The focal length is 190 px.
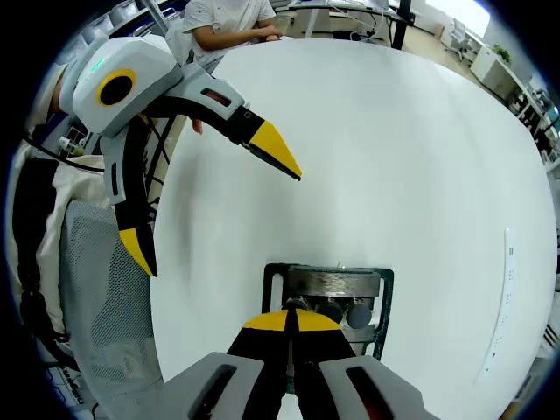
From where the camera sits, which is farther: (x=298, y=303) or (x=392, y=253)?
(x=392, y=253)

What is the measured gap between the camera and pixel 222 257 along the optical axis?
205mm

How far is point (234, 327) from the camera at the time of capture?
7.34 inches

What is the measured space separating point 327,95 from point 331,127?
69mm

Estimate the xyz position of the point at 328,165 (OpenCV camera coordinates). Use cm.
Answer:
(4.7, -6.7, 20.9)

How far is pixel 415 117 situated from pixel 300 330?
1.040 feet

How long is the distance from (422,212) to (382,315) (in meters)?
0.129

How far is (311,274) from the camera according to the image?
14.7 cm

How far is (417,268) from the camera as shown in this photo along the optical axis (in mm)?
171

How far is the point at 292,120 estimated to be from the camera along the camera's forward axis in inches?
9.02

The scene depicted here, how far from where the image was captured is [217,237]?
210 mm

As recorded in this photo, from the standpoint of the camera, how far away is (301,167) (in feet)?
0.698

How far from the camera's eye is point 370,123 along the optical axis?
21.3cm

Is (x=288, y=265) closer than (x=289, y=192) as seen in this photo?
Yes

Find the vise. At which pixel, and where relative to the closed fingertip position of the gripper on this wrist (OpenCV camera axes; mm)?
(327, 284), offset (28, -11, 17)

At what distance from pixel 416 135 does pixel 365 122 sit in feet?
0.266

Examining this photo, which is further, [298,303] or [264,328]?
[298,303]

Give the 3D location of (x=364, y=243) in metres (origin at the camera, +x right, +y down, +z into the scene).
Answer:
(0.081, 0.023, 0.186)
